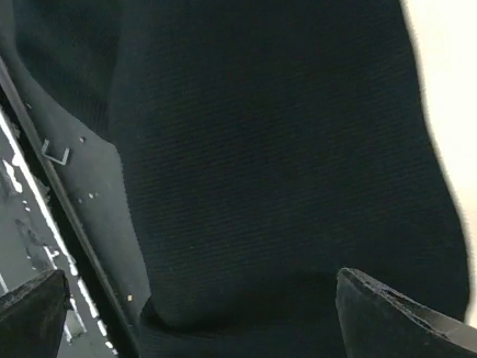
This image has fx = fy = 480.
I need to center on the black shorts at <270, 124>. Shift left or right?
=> right
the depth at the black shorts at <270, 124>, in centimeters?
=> roughly 16.9 cm
